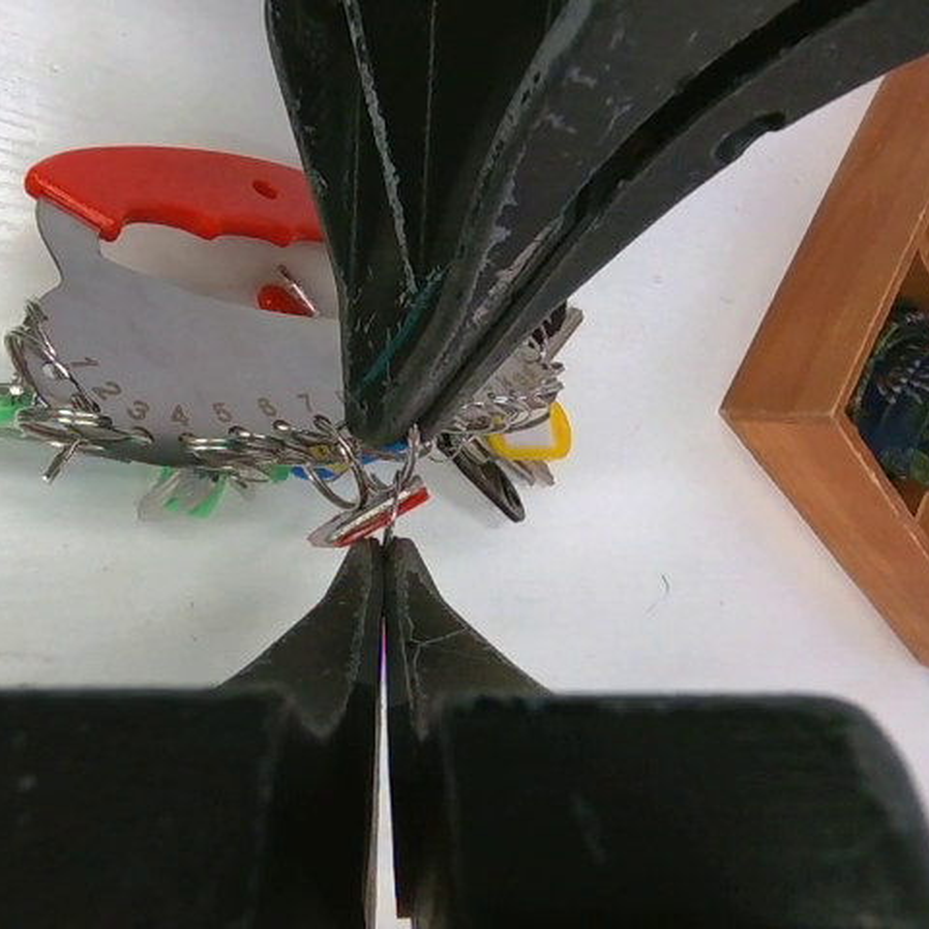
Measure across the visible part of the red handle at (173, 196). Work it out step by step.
Physical size ≈ 1.7 cm
Edges: (173, 226), (175, 147)
Apparent size = √((175 − 173)² + (226 − 147)²) = 79 px
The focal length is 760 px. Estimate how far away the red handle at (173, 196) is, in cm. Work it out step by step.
Depth = focal length × physical size / apparent size = 760 × 1.7 / 79 = 16.4 cm
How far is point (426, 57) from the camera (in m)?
0.096
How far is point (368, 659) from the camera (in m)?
0.088
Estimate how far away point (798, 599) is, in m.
0.368
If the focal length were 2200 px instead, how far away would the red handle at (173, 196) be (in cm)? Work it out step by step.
Depth = focal length × physical size / apparent size = 2200 × 1.7 / 79 = 47.3 cm
